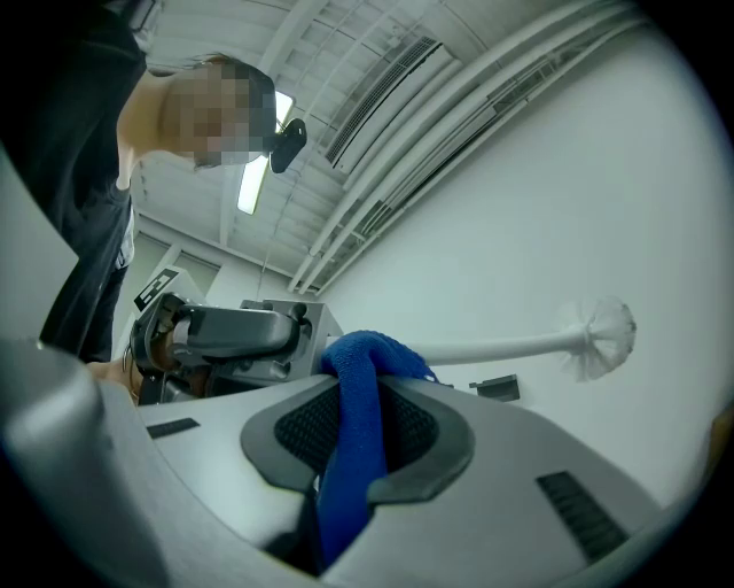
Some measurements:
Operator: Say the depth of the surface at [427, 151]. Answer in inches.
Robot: 43.0 in
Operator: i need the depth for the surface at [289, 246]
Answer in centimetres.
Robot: 231.2 cm
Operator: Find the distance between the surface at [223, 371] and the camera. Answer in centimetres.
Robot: 10.1 cm
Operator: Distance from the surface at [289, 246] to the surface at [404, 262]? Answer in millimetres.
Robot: 1735 mm
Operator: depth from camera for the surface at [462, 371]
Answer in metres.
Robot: 0.689 m
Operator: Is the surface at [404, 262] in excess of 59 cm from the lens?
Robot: yes
